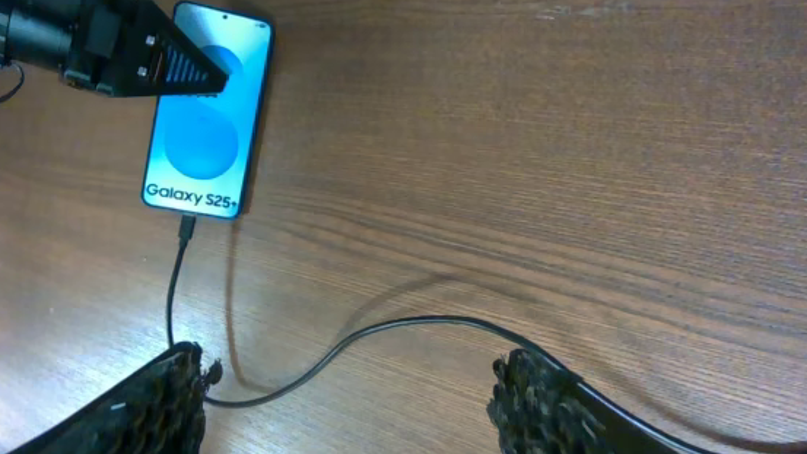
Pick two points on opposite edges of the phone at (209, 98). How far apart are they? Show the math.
Physical size ~ 15.8 cm
Edge pixels: (189, 212), (226, 11)
Size in pixels = sqrt((226 - 189)**2 + (212 - 11)**2) = 204 px
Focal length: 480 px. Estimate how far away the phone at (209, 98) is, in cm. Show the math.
Depth = focal length * physical size / size in pixels = 480 * 15.8 / 204 = 37.2 cm
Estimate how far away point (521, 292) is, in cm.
28.0
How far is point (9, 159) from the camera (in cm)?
55.8
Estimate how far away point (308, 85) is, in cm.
36.3
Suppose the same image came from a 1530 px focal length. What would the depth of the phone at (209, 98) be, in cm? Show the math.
Depth = focal length * physical size / size in pixels = 1530 * 15.8 / 204 = 118.5 cm
